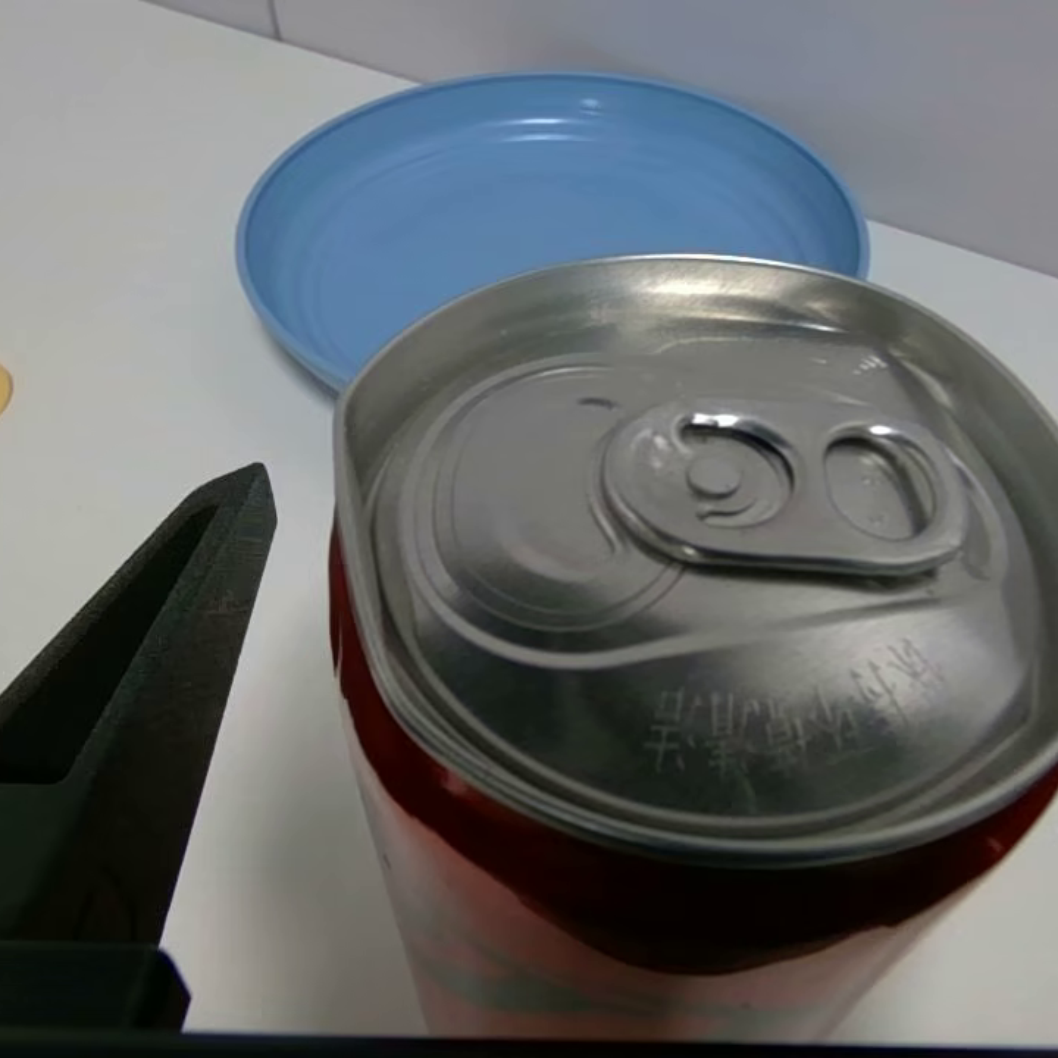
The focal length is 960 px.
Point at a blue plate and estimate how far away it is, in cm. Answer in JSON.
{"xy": [488, 178], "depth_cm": 37.1}
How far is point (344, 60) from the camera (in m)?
0.442
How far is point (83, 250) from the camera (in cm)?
35.7
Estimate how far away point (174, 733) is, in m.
0.088
